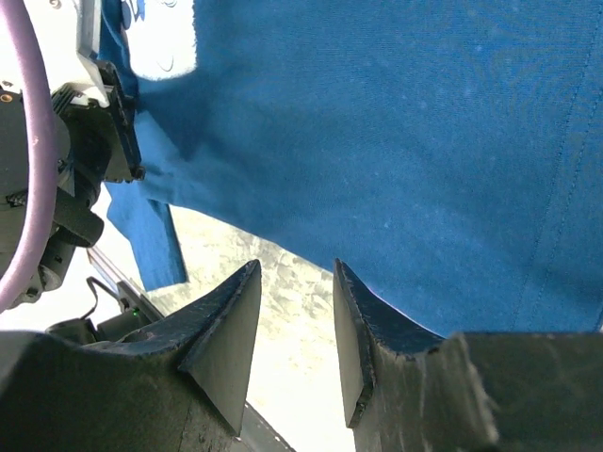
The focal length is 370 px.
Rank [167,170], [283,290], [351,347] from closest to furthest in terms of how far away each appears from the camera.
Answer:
1. [351,347]
2. [283,290]
3. [167,170]

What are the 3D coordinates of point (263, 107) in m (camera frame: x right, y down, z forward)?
(-0.029, -0.073, 0.233)

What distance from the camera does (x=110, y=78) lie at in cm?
24.3

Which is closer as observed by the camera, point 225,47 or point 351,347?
point 351,347

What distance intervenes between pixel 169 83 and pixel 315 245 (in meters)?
0.195

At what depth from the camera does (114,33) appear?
34.3 cm

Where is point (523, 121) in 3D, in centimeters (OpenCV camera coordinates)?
(7.8, -3.7, 13.3)

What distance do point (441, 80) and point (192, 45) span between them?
19.7 centimetres

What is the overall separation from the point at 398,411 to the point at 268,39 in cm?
21.1

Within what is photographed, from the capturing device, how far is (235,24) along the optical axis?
0.229 m

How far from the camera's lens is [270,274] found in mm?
290

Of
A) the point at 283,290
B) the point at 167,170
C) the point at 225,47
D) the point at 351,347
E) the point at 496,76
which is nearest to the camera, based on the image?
the point at 351,347

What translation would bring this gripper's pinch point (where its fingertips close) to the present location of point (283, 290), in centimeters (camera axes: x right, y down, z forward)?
(-1.5, 3.2, 13.5)

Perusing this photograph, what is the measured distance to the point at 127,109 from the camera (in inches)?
12.03

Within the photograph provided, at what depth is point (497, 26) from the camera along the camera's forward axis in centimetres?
13.1

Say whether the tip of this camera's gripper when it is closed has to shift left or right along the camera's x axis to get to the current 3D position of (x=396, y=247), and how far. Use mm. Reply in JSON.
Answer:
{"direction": "right", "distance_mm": 50}

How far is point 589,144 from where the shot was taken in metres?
0.121

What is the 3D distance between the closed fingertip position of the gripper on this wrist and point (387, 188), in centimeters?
6.8

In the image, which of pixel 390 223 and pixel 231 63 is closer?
pixel 390 223

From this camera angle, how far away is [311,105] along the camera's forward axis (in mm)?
204

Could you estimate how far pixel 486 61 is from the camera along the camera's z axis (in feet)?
0.447

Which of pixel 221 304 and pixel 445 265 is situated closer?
pixel 221 304

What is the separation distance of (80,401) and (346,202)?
6.91 inches

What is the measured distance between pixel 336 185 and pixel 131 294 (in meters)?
0.509

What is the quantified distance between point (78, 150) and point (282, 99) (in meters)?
0.137

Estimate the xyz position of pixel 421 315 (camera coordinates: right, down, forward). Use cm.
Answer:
(5.9, 4.8, 19.2)

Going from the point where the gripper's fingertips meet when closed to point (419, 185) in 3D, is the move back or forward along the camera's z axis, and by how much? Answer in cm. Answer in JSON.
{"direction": "forward", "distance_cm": 2.2}
